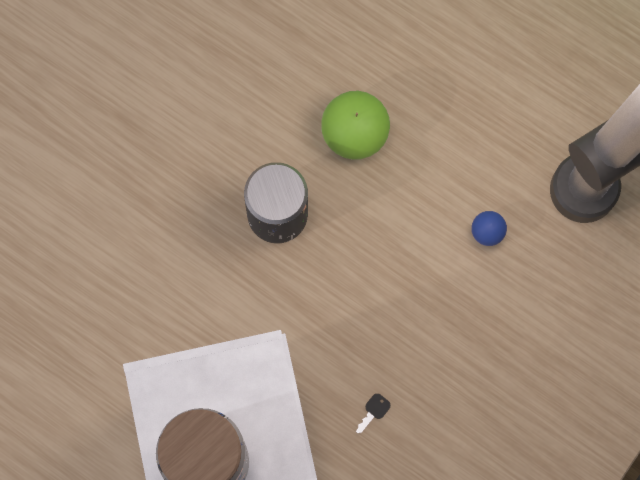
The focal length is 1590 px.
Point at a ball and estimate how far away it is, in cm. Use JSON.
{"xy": [489, 228], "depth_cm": 188.9}
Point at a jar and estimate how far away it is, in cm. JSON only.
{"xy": [202, 447], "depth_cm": 145.6}
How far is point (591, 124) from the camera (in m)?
1.96
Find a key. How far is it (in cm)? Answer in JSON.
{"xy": [374, 410], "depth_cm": 188.0}
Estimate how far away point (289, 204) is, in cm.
182.4
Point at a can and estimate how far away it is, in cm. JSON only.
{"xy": [276, 202], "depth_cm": 182.4}
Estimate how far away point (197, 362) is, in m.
1.61
